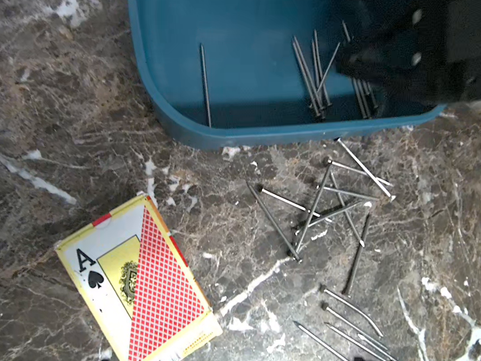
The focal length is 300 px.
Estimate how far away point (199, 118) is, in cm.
24.5
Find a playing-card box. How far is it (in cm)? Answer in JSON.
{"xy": [122, 258], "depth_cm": 20.1}
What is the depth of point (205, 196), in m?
0.24
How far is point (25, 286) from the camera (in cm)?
20.1
